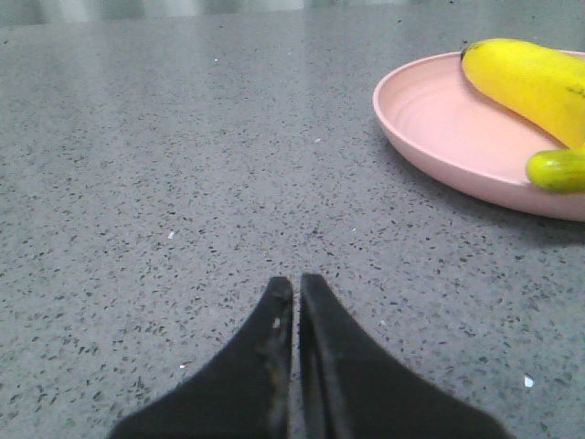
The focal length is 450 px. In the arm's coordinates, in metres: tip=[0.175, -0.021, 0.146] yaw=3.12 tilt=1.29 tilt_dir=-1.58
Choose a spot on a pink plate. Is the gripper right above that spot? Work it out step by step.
Pink plate: at (466, 141)
Going straight down, the gripper lands at: (289, 414)
Offset right in the image ≈ 0.107 m
Offset up in the image ≈ 0.173 m
Image right, in the arm's axes = (cos(yaw), sin(yaw)) = (cos(3.12), sin(3.12)) = (-1.000, 0.022)
Image up, in the arm's axes = (-sin(yaw), cos(yaw)) = (-0.022, -1.000)
Move = offset right × image right + offset up × image up = 0.107 × (-1.000, 0.022) + 0.173 × (-0.022, -1.000) = (-0.111, -0.171) m
Goal = tip + move = (0.175, -0.021) + (-0.111, -0.171) = (0.064, -0.192) m
Length of the move = √((-0.111)² + (-0.171)²) = 0.204 m
Lined up (within 0.02 m)? 0.204 ≥ 0.02, so no
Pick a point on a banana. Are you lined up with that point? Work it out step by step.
Banana: at (535, 80)
Going straight down, the gripper lands at: (289, 414)
Offset right in the image ≈ 0.141 m
Offset up in the image ≈ 0.182 m
Image right, in the arm's axes = (cos(yaw), sin(yaw)) = (cos(3.12), sin(3.12)) = (-1.000, 0.022)
Image up, in the arm's axes = (-sin(yaw), cos(yaw)) = (-0.022, -1.000)
Move = offset right × image right + offset up × image up = 0.141 × (-1.000, 0.022) + 0.182 × (-0.022, -1.000) = (-0.145, -0.179) m
Goal = tip + move = (0.175, -0.021) + (-0.145, -0.179) = (0.030, -0.200) m
Length of the move = √((-0.145)² + (-0.179)²) = 0.230 m
Lined up (within 0.02 m)? 0.230 ≥ 0.02, so no
